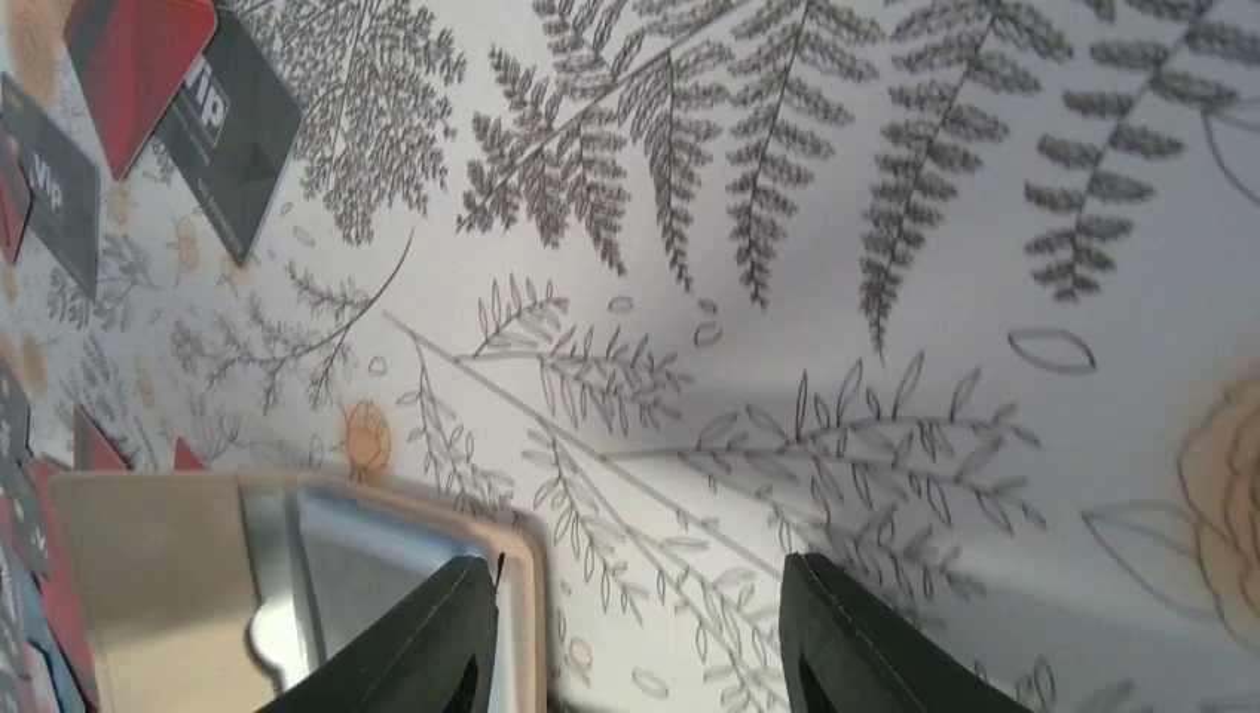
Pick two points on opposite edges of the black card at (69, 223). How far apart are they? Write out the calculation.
Actual size ≈ 6.9 cm
Edges: (40, 110), (89, 297)
Size in pixels = √((89 - 40)² + (297 - 110)²) = 193 px
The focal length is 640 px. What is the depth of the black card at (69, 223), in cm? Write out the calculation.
Depth = focal length · actual size / size in pixels = 640 · 6.9 / 193 = 22.9 cm
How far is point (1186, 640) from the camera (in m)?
0.074
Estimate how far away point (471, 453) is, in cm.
13.6
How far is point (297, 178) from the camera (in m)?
0.154
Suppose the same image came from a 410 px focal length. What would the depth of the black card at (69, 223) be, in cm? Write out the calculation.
Depth = focal length · actual size / size in pixels = 410 · 6.9 / 193 = 14.7 cm
